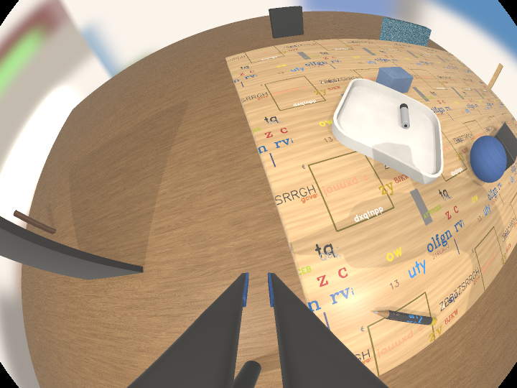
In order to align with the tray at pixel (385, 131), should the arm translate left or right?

Right.

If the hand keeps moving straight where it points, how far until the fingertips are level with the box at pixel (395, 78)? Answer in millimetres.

93 mm.

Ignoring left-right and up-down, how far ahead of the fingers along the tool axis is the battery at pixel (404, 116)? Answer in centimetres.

8.0 cm.

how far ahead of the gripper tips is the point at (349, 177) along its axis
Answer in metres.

0.071 m.

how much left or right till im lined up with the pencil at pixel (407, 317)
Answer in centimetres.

Right: 14.7 cm.

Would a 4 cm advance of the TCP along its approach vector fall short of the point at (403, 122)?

Yep.

